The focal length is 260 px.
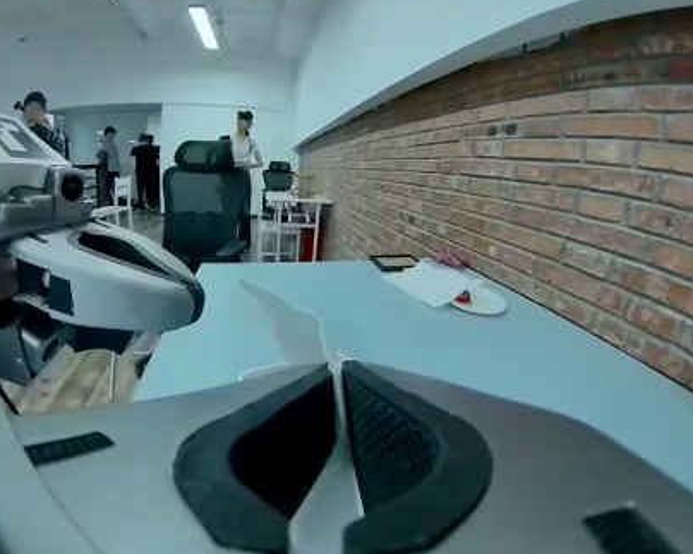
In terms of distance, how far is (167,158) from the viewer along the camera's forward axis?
11.736ft

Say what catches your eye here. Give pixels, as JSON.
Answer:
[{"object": "white tissue", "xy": [323, 530]}, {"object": "point", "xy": [275, 316]}]

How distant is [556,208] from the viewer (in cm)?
50.6

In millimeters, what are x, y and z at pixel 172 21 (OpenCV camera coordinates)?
(-2630, -3672, 2233)

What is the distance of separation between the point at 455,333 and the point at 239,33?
185.47 inches

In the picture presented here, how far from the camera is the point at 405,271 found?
726mm

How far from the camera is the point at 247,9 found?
2.117 meters

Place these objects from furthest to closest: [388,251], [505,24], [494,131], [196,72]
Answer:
1. [196,72]
2. [388,251]
3. [494,131]
4. [505,24]

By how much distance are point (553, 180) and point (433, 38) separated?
0.621 metres

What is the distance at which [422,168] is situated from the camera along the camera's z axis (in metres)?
1.007

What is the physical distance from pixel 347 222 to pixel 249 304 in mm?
1531

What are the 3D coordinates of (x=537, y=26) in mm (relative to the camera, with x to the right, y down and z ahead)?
(449, -548, 339)

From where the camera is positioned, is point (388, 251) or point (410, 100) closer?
point (410, 100)

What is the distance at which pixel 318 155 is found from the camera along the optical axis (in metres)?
2.818

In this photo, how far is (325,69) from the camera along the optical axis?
1.941 m

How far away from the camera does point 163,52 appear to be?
2739mm

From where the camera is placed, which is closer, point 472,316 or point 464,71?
point 472,316

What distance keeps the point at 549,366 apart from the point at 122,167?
5.754 m
